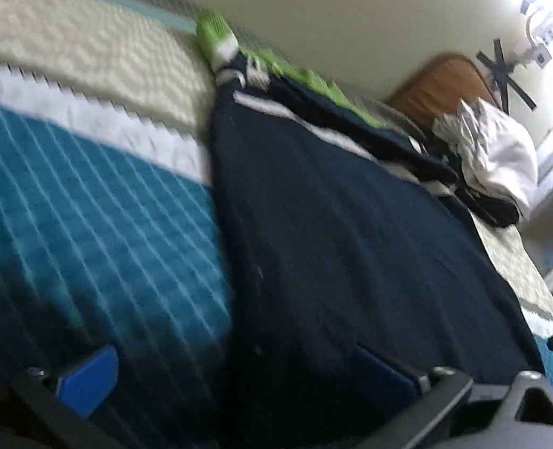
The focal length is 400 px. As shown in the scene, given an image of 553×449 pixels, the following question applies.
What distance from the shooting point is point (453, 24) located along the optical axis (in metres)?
0.632

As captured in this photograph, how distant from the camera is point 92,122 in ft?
0.672

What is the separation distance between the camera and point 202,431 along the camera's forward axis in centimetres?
14.5

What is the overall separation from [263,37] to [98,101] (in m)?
0.481

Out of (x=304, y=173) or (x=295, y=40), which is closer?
(x=304, y=173)

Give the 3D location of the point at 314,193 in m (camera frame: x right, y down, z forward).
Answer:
(0.026, -0.022, 0.270)

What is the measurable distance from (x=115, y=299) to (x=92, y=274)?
14 mm

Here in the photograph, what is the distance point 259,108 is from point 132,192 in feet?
0.578

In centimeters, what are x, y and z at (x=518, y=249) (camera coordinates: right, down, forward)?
(46.5, 3.7, 65.2)

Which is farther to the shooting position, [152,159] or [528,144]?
[528,144]

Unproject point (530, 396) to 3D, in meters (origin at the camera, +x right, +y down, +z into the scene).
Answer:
(0.067, 0.042, 0.079)

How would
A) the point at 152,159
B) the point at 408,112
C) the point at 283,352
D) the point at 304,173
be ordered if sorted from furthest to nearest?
the point at 408,112 → the point at 304,173 → the point at 152,159 → the point at 283,352

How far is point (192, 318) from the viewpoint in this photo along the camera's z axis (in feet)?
0.514

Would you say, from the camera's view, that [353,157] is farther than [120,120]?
Yes

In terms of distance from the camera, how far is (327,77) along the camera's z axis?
690mm

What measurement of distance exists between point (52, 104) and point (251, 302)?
16.1 cm

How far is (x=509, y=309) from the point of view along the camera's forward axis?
352mm

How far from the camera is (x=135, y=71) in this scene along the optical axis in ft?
0.919

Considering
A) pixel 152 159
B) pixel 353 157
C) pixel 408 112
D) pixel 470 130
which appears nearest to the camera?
pixel 152 159

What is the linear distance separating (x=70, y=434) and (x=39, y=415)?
0.010 meters

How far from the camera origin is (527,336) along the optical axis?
0.331 m

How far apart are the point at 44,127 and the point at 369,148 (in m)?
0.340

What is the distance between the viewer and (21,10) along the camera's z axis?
0.841ft
